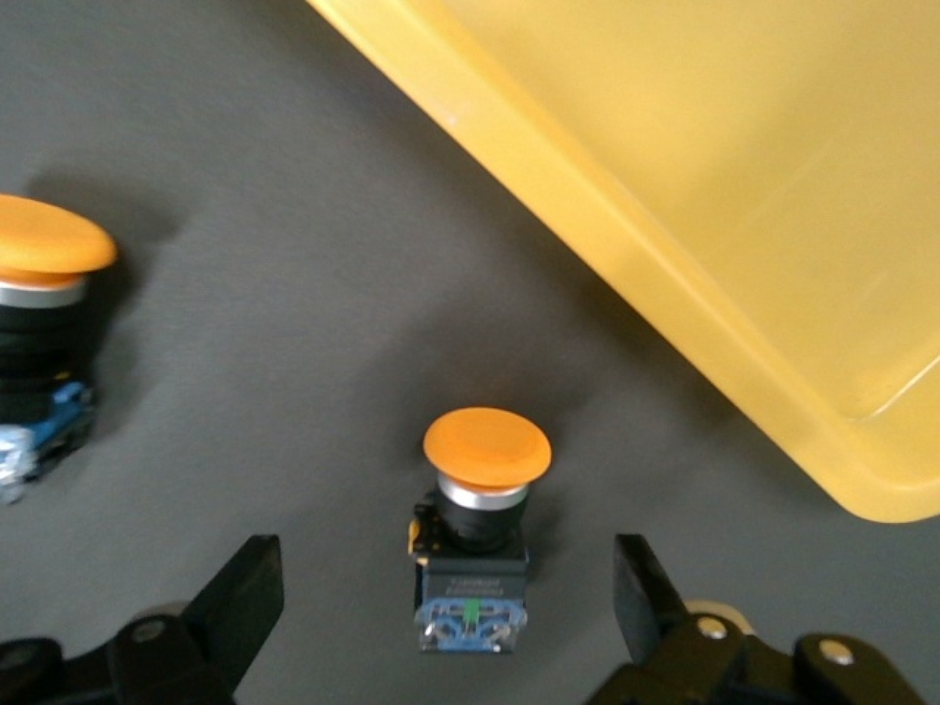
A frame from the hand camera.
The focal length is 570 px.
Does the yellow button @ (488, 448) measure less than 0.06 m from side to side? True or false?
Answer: True.
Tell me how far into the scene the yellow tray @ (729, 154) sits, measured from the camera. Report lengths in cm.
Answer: 17.2
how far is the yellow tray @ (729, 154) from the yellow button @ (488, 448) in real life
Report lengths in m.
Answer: 0.115
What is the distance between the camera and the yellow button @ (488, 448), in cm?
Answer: 17.0
